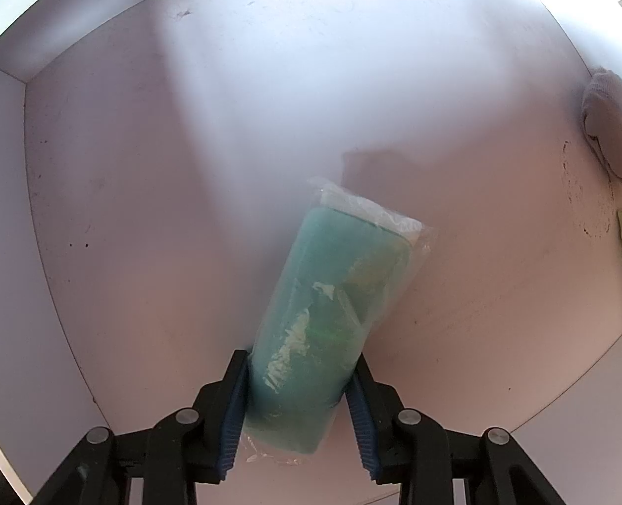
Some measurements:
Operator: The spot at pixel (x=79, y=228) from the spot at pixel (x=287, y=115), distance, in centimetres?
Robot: 11.3 centimeters
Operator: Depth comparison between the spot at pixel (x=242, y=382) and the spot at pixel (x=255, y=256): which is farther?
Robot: the spot at pixel (x=255, y=256)
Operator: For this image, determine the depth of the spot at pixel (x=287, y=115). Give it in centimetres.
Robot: 12.3 centimeters
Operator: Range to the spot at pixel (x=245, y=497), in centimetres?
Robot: 12.4 centimeters
